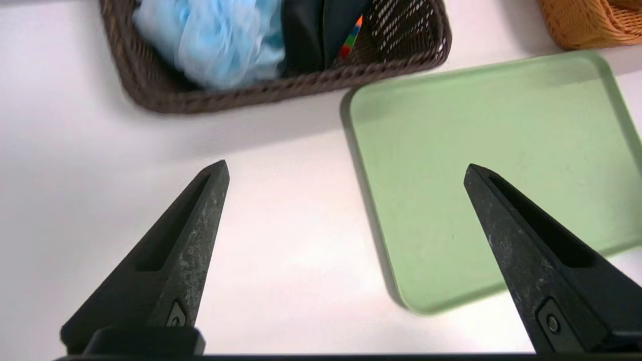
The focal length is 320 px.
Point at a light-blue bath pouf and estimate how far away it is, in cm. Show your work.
Location: (220, 40)
Edges: (152, 45), (284, 45)
Apparent size = 284 − 152 = 132 px
Actual size ≈ 11.7 cm
Depth = focal length × actual size ÷ apparent size = 320 × 11.7 ÷ 132 = 28.4 cm
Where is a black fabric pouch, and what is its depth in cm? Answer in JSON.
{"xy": [315, 29], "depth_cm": 27.8}
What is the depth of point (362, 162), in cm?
37.4
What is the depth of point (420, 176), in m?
0.382
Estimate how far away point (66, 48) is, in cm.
35.4
